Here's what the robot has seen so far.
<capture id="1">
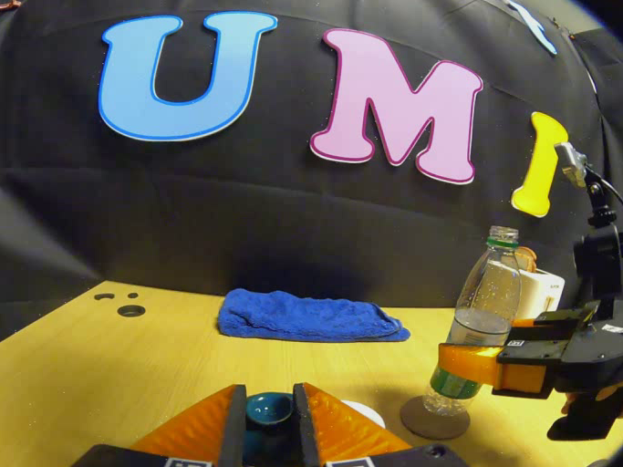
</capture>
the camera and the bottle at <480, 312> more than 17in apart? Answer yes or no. No.
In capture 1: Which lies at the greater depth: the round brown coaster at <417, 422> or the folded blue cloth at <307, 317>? folded blue cloth
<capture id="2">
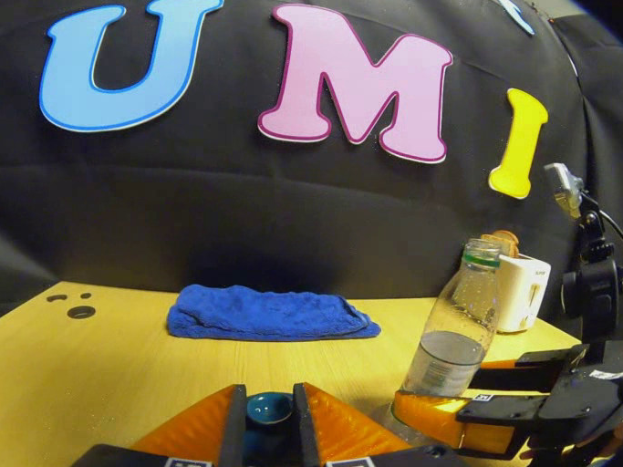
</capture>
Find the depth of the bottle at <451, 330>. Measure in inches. 7.5
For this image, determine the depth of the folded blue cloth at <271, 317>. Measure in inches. 19.0
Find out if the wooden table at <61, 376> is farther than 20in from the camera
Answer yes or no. No.
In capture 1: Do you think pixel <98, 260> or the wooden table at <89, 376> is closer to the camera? wooden table at <89, 376>
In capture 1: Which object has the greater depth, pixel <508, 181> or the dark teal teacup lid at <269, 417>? pixel <508, 181>
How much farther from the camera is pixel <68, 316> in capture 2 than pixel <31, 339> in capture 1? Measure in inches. 4.0
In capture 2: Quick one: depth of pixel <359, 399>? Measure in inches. 11.7
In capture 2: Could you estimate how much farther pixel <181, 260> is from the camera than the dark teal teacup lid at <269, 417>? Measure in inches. 15.9
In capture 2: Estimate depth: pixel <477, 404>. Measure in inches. 5.7
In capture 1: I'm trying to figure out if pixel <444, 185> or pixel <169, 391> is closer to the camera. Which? pixel <169, 391>
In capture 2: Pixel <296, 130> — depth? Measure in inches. 18.3
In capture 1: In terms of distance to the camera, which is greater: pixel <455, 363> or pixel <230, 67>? pixel <230, 67>
